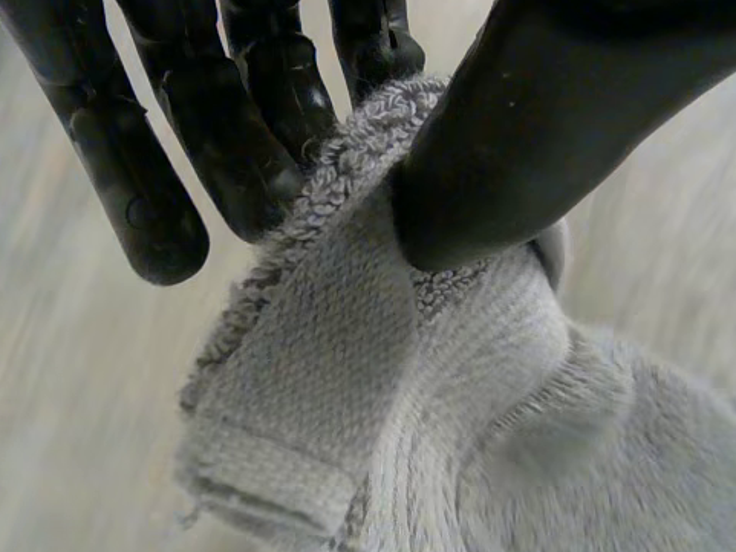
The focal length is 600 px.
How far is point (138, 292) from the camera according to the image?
0.533 meters

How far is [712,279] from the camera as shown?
63.6cm

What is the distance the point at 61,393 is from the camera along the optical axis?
0.521 metres

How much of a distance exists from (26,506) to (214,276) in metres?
0.260

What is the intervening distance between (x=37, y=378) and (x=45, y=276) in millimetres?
91

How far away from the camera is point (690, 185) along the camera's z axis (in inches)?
24.90

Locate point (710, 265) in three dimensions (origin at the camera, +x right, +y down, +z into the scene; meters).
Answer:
(0.357, -0.011, 0.635)

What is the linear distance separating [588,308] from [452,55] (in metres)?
0.284

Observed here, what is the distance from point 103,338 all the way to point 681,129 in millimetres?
609

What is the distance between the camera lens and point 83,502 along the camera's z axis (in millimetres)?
523

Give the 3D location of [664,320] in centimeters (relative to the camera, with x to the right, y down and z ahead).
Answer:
(30.4, 4.6, 62.5)

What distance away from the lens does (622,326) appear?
0.617m

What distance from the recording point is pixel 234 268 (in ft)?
1.802

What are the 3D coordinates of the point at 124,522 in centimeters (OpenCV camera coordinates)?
(-21.8, 22.1, 52.9)

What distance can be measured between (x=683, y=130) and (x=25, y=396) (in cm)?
69.0

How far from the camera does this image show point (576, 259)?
60.9 centimetres

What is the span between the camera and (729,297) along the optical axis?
63.9cm

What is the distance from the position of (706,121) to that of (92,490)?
70.4 cm
